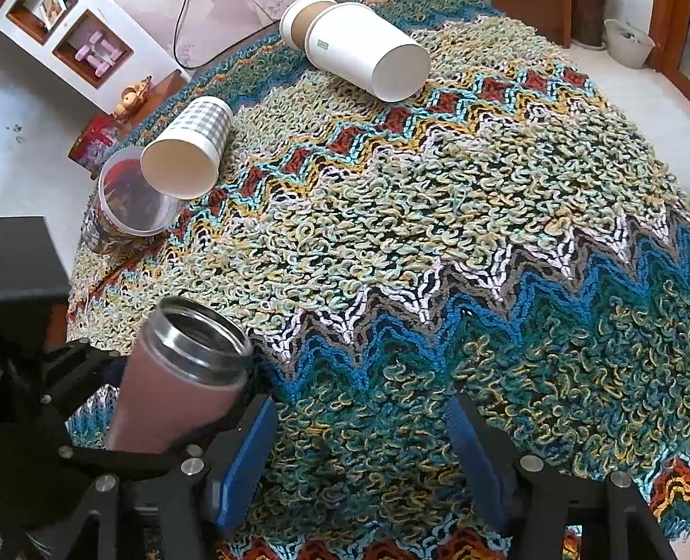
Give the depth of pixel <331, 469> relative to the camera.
14.7 cm or so.

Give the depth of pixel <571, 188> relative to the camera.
14.7 cm or so.

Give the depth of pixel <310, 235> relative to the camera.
19.9 cm or so.

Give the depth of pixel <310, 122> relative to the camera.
24.6 cm or so.

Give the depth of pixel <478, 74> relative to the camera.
20.1 cm or so.

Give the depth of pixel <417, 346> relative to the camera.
15.6 cm or so.

